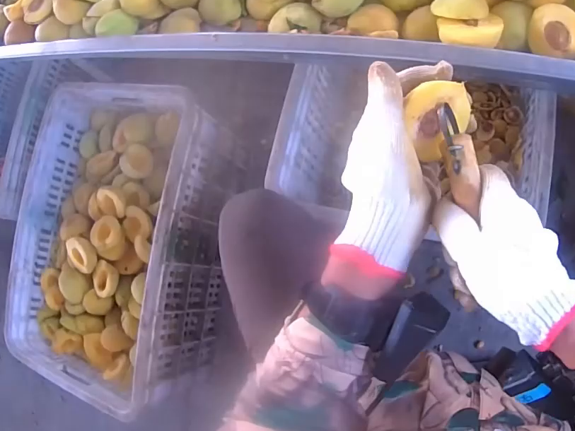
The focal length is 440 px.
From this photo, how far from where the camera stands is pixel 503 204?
0.256 meters

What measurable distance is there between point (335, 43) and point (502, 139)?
0.360 m

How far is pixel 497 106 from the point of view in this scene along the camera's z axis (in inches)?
25.30

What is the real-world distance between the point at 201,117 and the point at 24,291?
477 millimetres

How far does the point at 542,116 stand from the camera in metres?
0.475

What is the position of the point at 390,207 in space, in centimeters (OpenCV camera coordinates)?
(6.5, -0.5, 27.0)

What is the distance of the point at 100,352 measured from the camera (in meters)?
0.691

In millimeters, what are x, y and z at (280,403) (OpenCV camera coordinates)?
(-10, 138, 299)

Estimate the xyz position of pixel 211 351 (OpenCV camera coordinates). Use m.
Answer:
(-0.156, 0.267, 0.823)

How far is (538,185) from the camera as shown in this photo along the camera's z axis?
46.9cm

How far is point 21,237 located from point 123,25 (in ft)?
1.474

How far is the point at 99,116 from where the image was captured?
0.810 m

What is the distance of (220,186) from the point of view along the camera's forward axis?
0.785 meters

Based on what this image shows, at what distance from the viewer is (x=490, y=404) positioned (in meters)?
0.347

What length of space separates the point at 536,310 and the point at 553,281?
22 mm

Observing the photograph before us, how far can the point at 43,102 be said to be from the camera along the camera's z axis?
79.8 cm

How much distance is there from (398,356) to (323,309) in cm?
6.3
